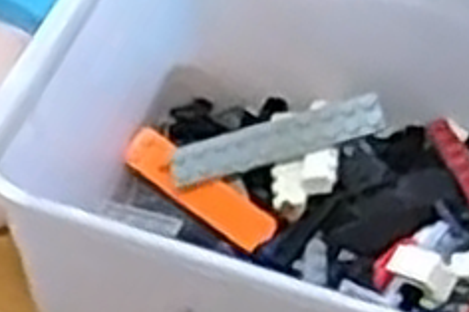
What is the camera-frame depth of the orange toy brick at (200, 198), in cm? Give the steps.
Edge pixels: (130, 140), (269, 241)
Physical span across the view ≈ 6.3 cm
Span in the image = √((269 - 130)² + (241 - 140)²) = 172 px
Focal length ≈ 1380 px
Depth = focal length · physical span / span in the image = 1380 · 6.3 / 172 = 50.5 cm
